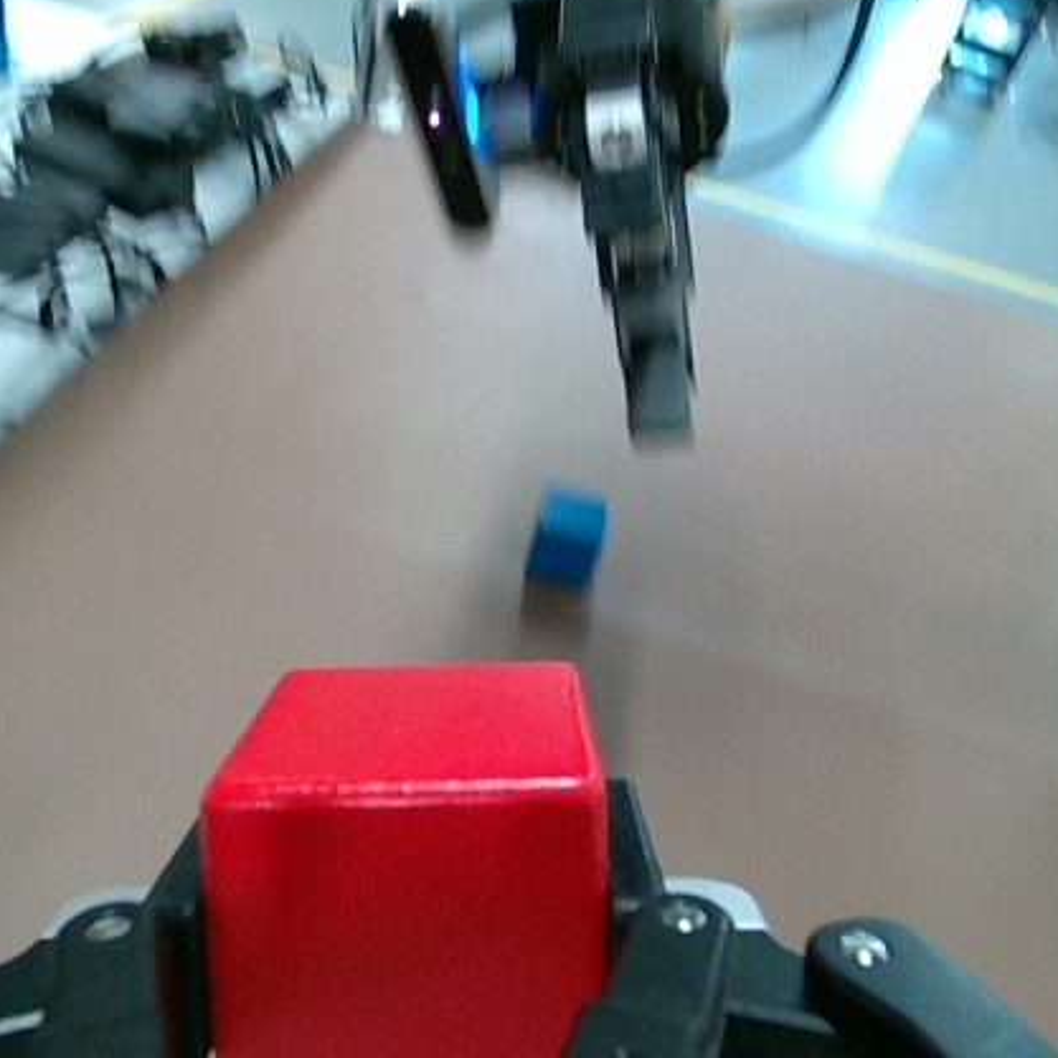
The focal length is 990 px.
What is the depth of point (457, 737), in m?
0.135
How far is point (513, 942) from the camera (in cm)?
11.9
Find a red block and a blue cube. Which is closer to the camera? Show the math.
Red block: at (409, 818), depth ≈ 11.9 cm
Blue cube: at (572, 523), depth ≈ 71.3 cm
Comparison: 11.9 < 71.3
Closer to the camera: red block
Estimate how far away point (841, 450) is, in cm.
97.9
